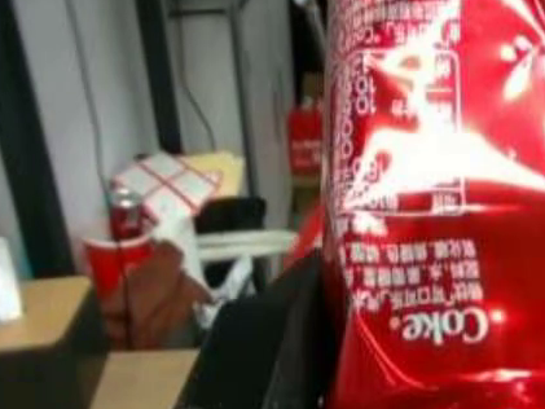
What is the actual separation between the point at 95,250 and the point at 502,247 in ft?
3.235

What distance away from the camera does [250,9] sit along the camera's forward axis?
1794 millimetres

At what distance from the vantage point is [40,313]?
66.9cm

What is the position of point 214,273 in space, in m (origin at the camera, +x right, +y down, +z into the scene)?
(-0.096, 0.093, 1.139)

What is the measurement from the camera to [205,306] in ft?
3.424

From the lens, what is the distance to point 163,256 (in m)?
1.068

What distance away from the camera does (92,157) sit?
111.0cm

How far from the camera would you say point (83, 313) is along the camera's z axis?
26.50 inches

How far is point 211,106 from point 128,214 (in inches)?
23.92

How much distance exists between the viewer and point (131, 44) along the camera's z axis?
1.288 m

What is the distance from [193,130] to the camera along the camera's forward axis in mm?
1593

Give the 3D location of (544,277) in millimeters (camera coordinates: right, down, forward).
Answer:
(38, 8, 84)

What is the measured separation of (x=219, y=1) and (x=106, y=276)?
0.755 meters

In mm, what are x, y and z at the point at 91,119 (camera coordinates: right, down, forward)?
(-284, -100, 1115)

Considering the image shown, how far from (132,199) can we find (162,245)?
0.100 meters

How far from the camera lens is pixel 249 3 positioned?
1.795 m
